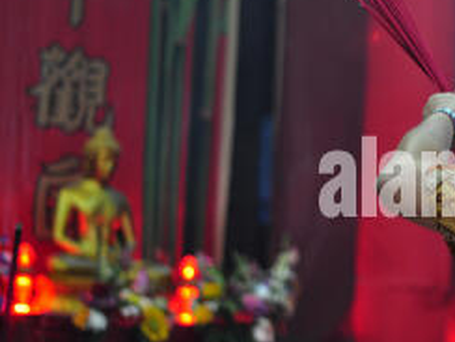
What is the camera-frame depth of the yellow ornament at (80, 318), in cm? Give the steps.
Opposite edges: (83, 303), (78, 328)
Real size across the view ≈ 8.4 cm
Apparent size = √((83 − 78)² + (328 − 303)²) = 25 px
Focal length ≈ 2510 px
Depth = focal length × real size ÷ apparent size = 2510 × 8.4 ÷ 25 = 843.4 cm
